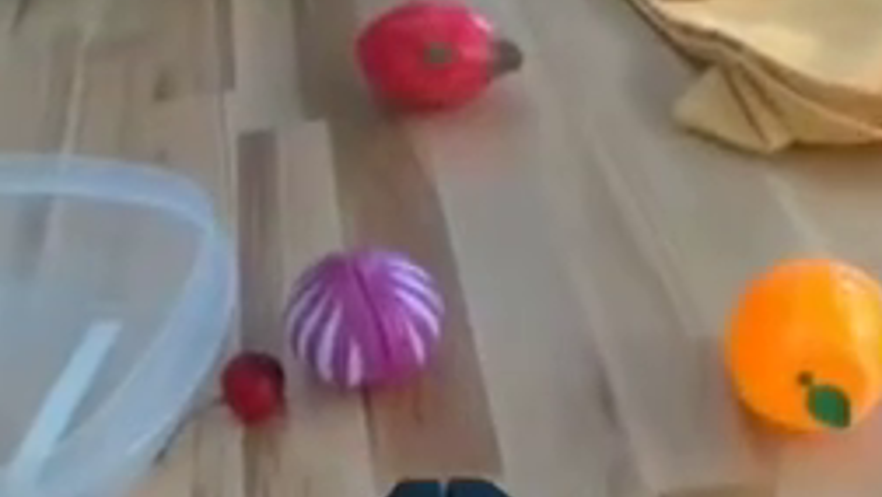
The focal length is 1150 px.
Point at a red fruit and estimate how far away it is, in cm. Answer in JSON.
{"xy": [432, 47], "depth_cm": 52.6}
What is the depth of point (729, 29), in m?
0.53
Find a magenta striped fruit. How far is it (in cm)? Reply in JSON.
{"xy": [369, 299], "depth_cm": 40.4}
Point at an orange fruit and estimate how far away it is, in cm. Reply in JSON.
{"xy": [810, 344], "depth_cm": 35.6}
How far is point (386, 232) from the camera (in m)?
0.48
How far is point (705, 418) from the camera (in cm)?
38.8
